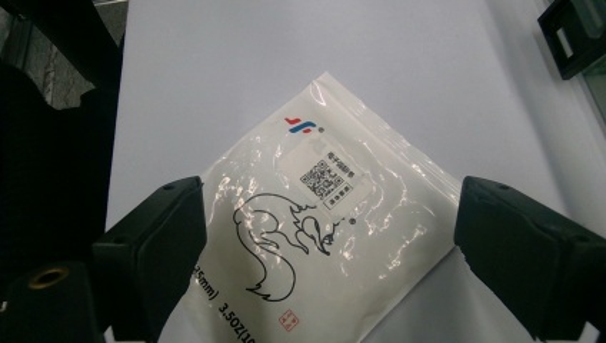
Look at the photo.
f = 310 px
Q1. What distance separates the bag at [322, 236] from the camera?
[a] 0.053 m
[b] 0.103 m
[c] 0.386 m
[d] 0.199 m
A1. [b] 0.103 m

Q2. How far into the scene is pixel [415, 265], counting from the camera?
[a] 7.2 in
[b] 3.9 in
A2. [b] 3.9 in

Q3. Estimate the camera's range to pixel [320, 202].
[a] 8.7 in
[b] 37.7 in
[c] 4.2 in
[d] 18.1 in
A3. [c] 4.2 in

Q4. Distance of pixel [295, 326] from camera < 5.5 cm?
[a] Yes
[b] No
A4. [b] No

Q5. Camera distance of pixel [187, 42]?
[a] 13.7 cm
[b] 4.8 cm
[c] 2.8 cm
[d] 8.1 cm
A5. [a] 13.7 cm

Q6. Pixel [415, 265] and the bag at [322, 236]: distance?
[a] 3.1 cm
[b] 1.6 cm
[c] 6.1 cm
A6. [a] 3.1 cm

